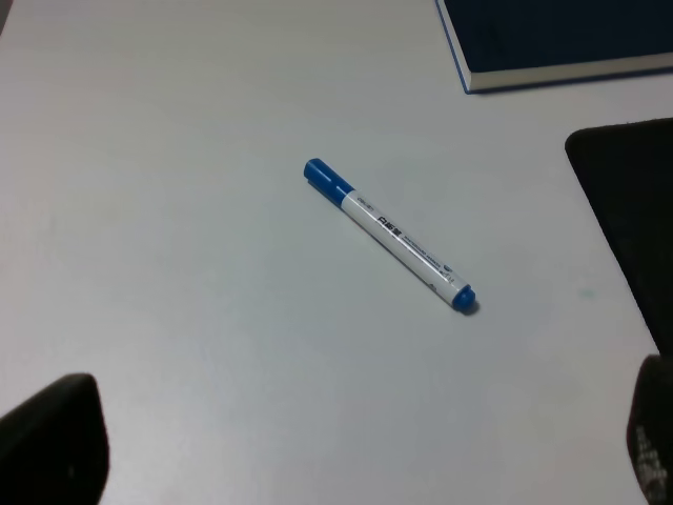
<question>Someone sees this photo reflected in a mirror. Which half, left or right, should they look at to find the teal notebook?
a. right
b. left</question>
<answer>b</answer>
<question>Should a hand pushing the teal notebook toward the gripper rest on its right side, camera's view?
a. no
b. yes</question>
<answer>b</answer>
